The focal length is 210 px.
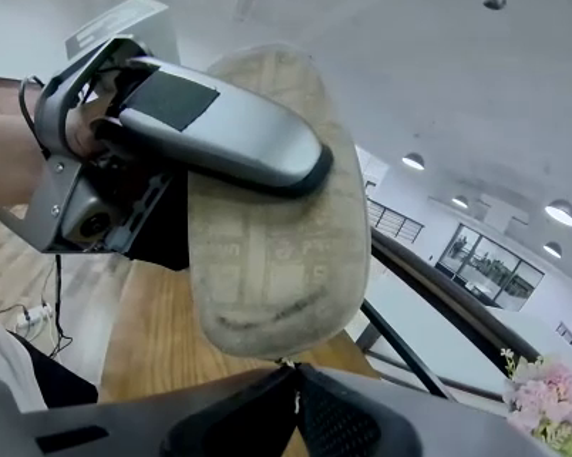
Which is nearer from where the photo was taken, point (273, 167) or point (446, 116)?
point (273, 167)

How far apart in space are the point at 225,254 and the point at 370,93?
4812mm

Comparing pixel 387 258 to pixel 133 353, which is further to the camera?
pixel 387 258

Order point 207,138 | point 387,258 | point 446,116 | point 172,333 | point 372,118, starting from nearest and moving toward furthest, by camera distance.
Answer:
point 207,138
point 172,333
point 387,258
point 446,116
point 372,118

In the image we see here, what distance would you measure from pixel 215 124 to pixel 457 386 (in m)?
2.133

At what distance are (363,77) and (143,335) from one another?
15.399 ft

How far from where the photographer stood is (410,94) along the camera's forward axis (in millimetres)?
3316

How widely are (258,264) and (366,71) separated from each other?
15.057ft

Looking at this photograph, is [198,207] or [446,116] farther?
[446,116]

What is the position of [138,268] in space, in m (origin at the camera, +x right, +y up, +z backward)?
(-0.427, -0.103, -0.554)

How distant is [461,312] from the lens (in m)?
0.376

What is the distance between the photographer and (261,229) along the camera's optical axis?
10.1 centimetres

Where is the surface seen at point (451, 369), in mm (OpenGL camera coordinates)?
(1350, -1108, -1227)

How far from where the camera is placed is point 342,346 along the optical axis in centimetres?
51.8

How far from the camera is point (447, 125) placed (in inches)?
134.11

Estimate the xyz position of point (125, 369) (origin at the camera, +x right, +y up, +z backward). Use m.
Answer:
(-0.287, -0.234, -0.281)

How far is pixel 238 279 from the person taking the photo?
0.098 m

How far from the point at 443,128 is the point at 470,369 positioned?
4280mm

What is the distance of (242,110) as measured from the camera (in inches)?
3.56

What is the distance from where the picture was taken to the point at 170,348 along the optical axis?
36.1cm

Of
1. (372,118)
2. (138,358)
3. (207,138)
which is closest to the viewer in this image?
(207,138)

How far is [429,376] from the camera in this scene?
408 mm

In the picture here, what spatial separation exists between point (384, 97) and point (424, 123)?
96.1 cm
